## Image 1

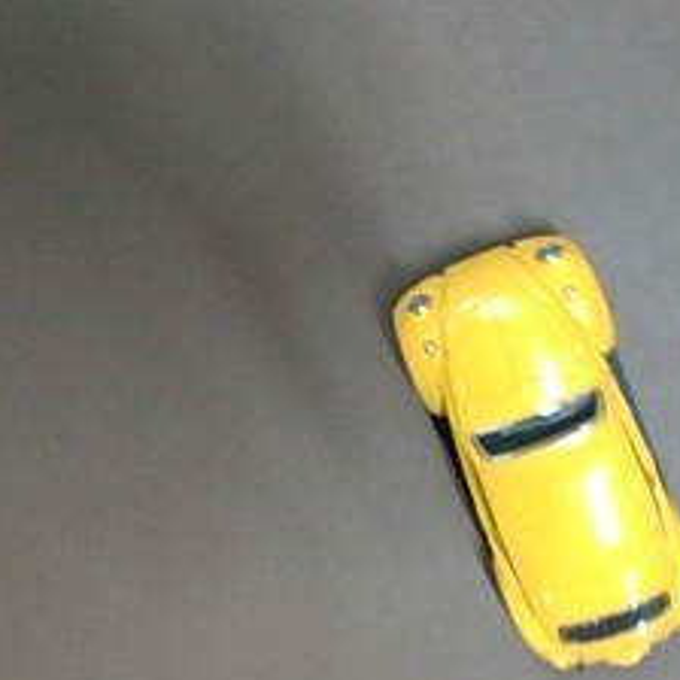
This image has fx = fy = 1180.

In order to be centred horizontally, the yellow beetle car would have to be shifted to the left.
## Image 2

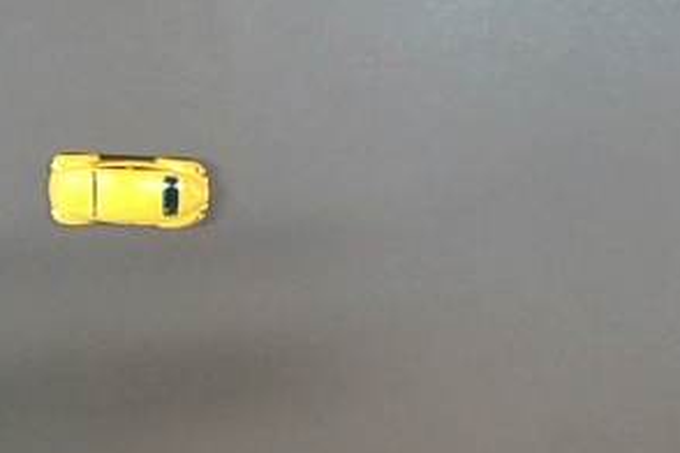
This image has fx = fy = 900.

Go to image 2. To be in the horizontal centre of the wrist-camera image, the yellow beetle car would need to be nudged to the right.
